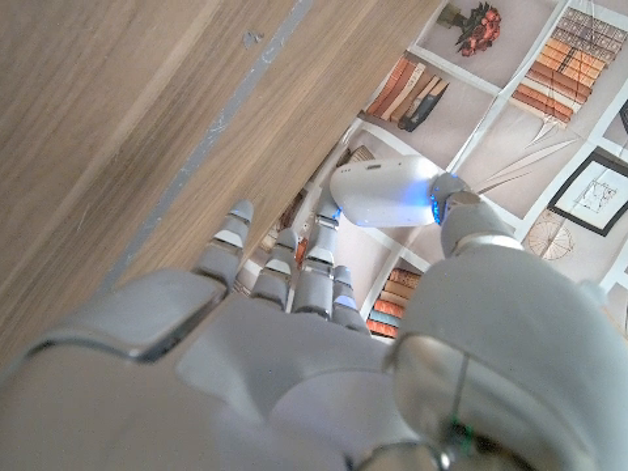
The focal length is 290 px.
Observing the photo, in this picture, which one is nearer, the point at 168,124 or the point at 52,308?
the point at 168,124

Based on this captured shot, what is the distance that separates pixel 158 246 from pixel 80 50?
0.214 metres

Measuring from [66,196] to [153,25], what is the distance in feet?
0.484

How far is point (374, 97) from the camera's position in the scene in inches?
22.37

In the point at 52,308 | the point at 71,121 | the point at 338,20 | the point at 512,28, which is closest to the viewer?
the point at 71,121

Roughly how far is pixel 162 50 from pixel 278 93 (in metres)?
0.147

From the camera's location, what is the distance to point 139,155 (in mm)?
289

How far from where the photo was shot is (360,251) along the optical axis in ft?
1.783

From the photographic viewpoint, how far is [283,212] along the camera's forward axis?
0.579 m

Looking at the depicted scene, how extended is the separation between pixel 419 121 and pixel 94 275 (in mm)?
526

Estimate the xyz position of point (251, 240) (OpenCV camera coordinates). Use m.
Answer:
(-0.112, 0.008, 0.551)

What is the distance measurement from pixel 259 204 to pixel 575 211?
1.734 feet

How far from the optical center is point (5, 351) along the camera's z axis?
0.314m

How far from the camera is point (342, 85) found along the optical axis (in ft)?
1.530

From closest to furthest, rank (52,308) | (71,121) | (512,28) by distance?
(71,121)
(52,308)
(512,28)

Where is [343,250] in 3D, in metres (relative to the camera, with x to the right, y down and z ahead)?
(0.058, 0.027, 0.546)

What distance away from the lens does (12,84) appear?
0.200 m

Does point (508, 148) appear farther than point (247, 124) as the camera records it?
Yes

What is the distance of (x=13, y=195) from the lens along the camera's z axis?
237 mm

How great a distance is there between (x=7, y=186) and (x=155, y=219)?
0.418 feet

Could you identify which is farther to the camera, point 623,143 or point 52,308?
point 623,143

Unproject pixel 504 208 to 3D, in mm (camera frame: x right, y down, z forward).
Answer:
(334, -44, 481)

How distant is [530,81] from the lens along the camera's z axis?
48.5 cm
